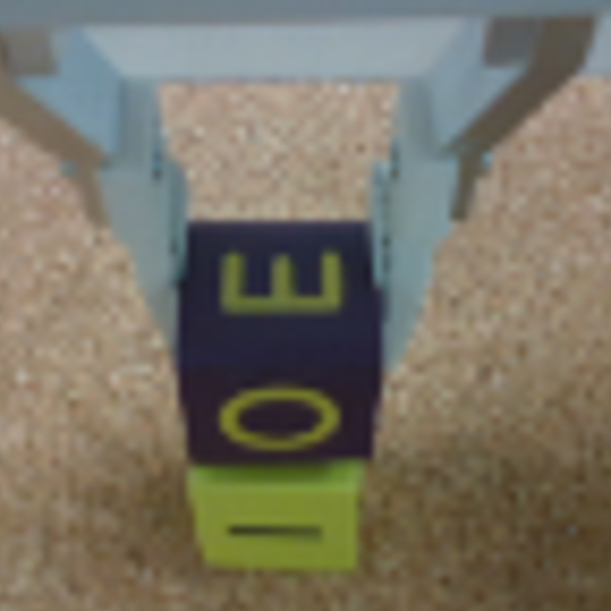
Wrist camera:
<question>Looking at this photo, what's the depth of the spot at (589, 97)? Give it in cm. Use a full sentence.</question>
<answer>The distance between the lens and the spot at (589, 97) is 32.8 centimetres.</answer>
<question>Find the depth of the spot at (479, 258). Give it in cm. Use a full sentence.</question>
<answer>Relative to the camera, the spot at (479, 258) sits at a depth of 26.8 centimetres.</answer>
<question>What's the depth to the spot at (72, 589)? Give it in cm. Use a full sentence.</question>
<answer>The camera sees the spot at (72, 589) at a depth of 19.3 centimetres.</answer>
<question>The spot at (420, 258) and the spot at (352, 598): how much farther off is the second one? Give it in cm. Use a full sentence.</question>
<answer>Subtracting the depth of the spot at (420, 258) from that of the spot at (352, 598) gives 2.9 centimetres.</answer>
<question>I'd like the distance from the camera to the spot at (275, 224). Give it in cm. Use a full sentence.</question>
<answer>Looking through the camera, the spot at (275, 224) is about 18.3 centimetres away.</answer>
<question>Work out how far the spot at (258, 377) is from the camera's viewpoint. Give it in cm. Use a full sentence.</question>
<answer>The picture puts the spot at (258, 377) at a depth of 16.8 centimetres.</answer>
